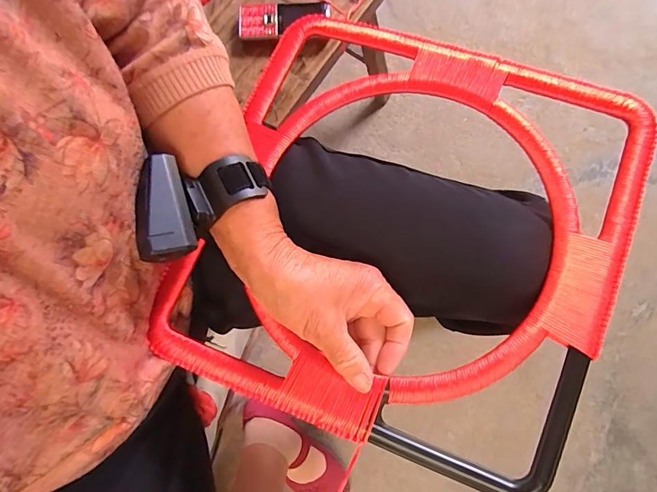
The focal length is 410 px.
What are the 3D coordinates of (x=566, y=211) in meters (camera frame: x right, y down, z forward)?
(0.186, -0.027, 0.307)

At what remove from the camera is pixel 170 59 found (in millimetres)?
293

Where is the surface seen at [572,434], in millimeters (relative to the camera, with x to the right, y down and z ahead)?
(482, 372, 782)

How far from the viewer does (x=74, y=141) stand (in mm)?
220

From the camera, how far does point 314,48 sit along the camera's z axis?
585 millimetres

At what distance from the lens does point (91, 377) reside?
0.257 metres

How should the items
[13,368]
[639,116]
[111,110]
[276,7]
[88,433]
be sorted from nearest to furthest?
1. [13,368]
2. [111,110]
3. [88,433]
4. [639,116]
5. [276,7]

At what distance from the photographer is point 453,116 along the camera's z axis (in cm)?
93.3

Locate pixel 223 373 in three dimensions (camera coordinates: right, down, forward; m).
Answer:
(-0.081, 0.100, 0.326)

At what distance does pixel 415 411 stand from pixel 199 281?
57.2cm

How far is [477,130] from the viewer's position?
3.024ft

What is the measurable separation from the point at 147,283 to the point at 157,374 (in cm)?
7.0

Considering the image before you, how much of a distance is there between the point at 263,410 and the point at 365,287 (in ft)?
1.702

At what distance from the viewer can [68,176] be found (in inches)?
8.61

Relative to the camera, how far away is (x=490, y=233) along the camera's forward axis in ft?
1.017

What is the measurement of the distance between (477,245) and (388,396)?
13.4cm

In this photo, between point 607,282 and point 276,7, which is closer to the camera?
point 607,282

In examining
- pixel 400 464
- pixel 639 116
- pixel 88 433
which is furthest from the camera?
pixel 400 464

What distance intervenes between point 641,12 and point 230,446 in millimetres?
1323

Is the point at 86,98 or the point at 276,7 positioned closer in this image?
the point at 86,98

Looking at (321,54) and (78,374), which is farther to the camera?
(321,54)

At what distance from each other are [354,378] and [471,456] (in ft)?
1.985

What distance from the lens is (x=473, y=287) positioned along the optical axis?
1.028 ft
